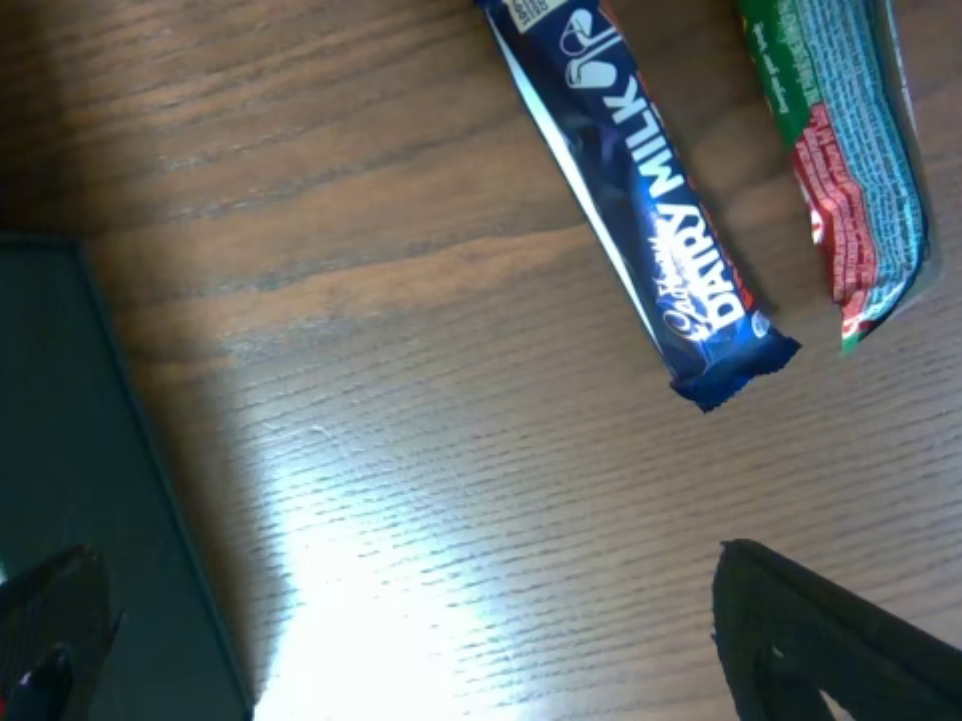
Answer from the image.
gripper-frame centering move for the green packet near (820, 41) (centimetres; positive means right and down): (10.9, -7.7)
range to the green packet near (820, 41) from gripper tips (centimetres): 17.7
